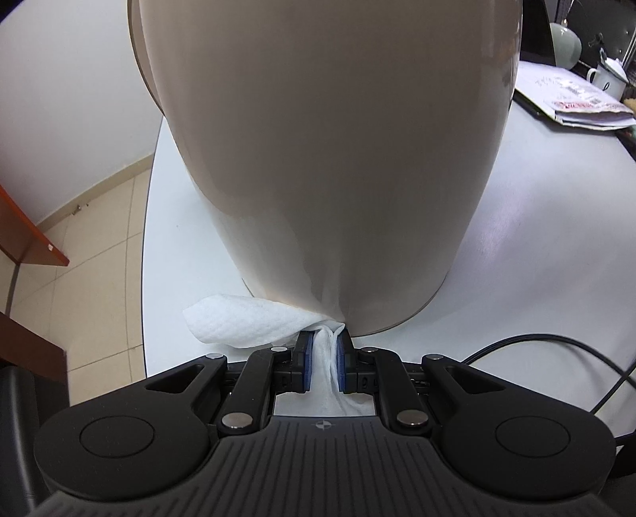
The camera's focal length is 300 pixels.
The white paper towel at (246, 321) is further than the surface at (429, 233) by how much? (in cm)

Roughly 2.7cm.

